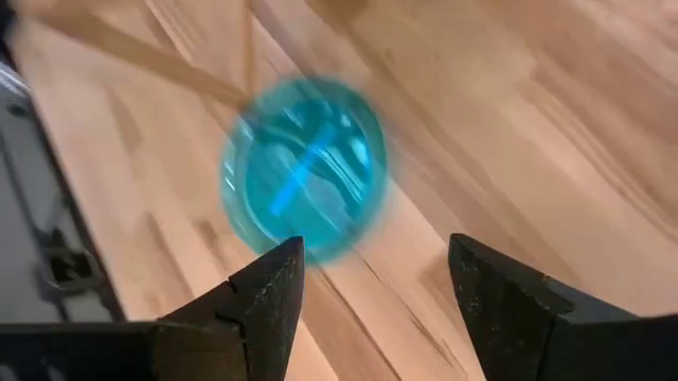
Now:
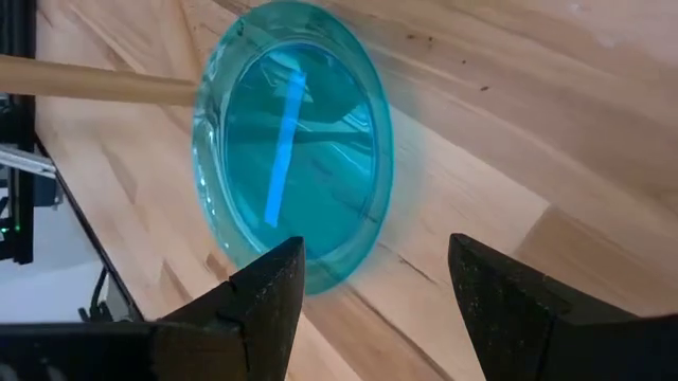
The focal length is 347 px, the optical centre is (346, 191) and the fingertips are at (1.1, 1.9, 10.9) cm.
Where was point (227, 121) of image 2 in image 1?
[263, 129]
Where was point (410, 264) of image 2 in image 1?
[371, 268]
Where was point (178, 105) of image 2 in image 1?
[220, 102]
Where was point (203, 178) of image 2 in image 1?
[234, 169]
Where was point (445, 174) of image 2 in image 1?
[404, 219]
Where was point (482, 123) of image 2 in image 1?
[430, 198]
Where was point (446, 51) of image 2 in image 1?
[422, 152]
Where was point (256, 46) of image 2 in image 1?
[308, 96]
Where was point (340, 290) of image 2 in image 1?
[318, 276]
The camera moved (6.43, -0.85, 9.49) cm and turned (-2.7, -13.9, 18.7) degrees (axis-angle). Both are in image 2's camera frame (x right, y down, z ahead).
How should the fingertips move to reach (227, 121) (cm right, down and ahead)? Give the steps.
In image 1: (263, 129)
Lens distortion: small
Without the rotation = (263, 129) rotated by (2.7, 13.9, -18.7) degrees = (329, 130)
Parallax in x = 329 - 227 = 102 px
Pixels from centre = 329 - 346 = -17 px
Depth = (focal length * move right - pixels from centre * move ahead) / parallax = (347 * 6.43 - (-17) * 9.49) / 102 = (2231.21 - (-161.33)) / 102 = 2392.54 / 102 = 23.5 cm
Right of the camera = (x - centre x) * depth / focal length = (227 - 346) * 23.5 / 347 = -8.1 cm
Down from the camera = (y - centre y) * depth / focal length = (121 - 191) * 23.5 / 347 = -4.7 cm
Offset = (right, down, depth) - fingertips = (-8.1, -4.7, 23.5) - (1.1, 1.9, 10.9) = (-9.2, -6.6, 12.6) cm
Would closing now pinch that exact spot? no
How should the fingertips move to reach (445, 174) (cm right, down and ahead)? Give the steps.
In image 1: (404, 219)
Lens distortion: small
Without the rotation = (404, 219) rotated by (2.7, 13.9, -18.7) degrees = (498, 168)
Parallax in x = 498 - 445 = 53 px
Pixels from centre = 498 - 346 = 152 px
Depth = (focal length * move right - pixels from centre * move ahead) / parallax = (347 * 6.43 - 152 * 9.49) / 53 = (2231.21 - 1442.48) / 53 = 788.73 / 53 = 14.9 cm
Right of the camera = (x - centre x) * depth / focal length = (445 - 346) * 14.9 / 347 = 4.3 cm
Down from the camera = (y - centre y) * depth / focal length = (174 - 191) * 14.9 / 347 = -0.7 cm
Offset = (right, down, depth) - fingertips = (4.3, -0.7, 14.9) - (1.1, 1.9, 10.9) = (3.2, -2.6, 4.0) cm
Would closing now pinch that exact spot? no
